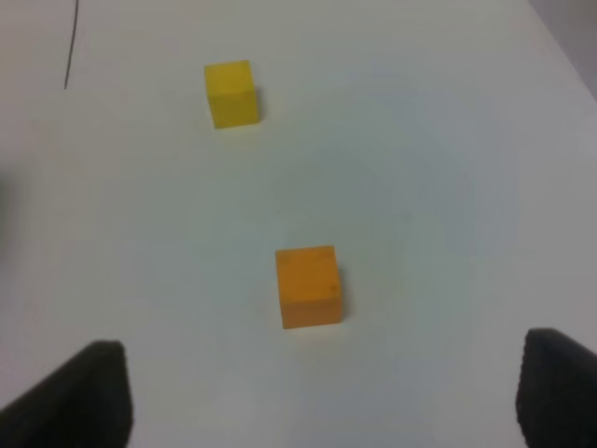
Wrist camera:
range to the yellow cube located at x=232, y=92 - 46.9 centimeters
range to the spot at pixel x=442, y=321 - 38.3 centimeters
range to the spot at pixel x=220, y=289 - 39.8 centimeters
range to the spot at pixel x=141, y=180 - 46.1 centimeters
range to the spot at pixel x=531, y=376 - 11.2 centimeters
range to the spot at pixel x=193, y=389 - 35.5 centimeters
